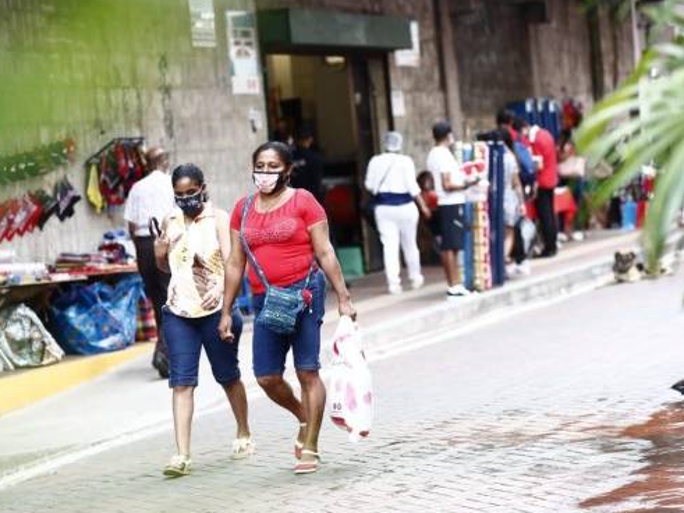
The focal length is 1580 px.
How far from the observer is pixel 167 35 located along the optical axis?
67.8 inches

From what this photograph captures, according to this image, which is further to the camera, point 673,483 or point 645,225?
point 673,483

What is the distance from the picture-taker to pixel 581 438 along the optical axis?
857 centimetres

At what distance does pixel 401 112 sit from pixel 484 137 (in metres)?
2.21

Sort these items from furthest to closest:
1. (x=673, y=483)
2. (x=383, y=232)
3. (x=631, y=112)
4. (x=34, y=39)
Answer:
(x=383, y=232) > (x=673, y=483) > (x=631, y=112) > (x=34, y=39)

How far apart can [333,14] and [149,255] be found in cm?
668

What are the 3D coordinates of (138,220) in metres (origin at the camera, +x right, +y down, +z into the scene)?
(-1.59, -0.28, 12.35)

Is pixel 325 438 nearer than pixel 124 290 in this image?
Yes

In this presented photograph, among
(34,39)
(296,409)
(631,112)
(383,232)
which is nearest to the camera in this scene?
(34,39)

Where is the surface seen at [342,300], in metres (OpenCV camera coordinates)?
(0.00, 0.23, 8.31)

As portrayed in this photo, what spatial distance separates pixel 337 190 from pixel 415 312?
17.1ft

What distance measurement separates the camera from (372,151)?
67.1 feet

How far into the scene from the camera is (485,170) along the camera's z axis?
54.7ft

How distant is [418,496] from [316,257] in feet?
5.25

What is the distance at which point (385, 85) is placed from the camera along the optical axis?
814 inches

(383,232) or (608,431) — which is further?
(383,232)

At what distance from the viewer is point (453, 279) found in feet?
53.9

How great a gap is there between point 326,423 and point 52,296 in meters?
4.26

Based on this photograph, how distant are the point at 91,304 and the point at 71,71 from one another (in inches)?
476

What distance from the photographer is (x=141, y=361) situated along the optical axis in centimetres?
1320

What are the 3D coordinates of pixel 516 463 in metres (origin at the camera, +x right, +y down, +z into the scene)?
(0.88, 1.05, 8.03)

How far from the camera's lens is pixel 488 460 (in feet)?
26.8

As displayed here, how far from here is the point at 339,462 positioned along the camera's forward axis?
8.59 m
